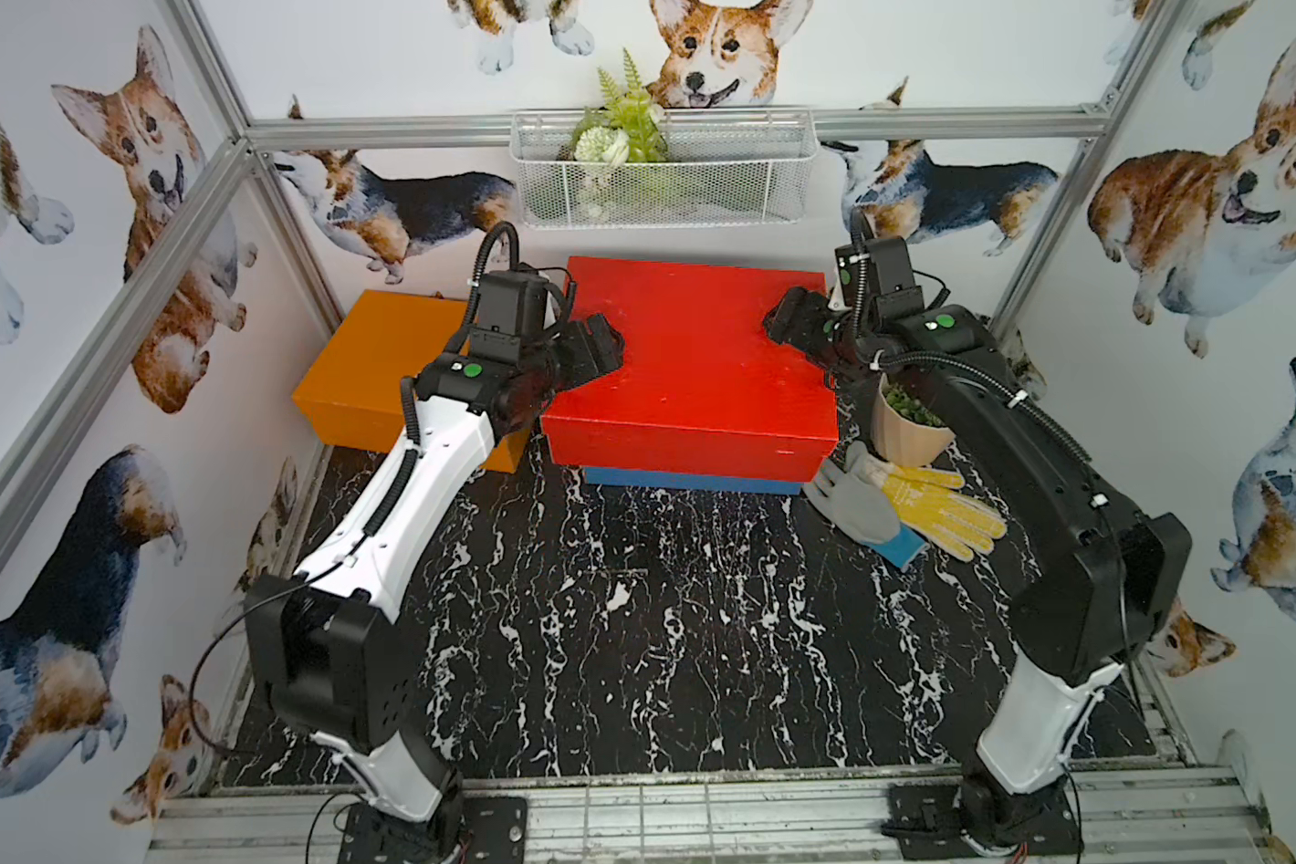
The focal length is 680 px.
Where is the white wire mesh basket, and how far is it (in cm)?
(749, 166), 85.7 cm
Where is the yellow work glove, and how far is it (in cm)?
(920, 499), 101.9 cm
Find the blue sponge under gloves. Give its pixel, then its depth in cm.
(905, 546), 97.4 cm
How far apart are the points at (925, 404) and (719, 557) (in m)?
0.46
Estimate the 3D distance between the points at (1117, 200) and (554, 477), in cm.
91.3
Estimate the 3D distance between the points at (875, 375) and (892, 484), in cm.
46.6
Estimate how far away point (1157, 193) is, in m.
0.90
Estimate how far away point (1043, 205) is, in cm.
107.3
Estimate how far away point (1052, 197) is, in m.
1.06
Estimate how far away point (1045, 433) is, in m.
0.53
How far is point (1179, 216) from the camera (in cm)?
86.5
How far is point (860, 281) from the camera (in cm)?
64.8
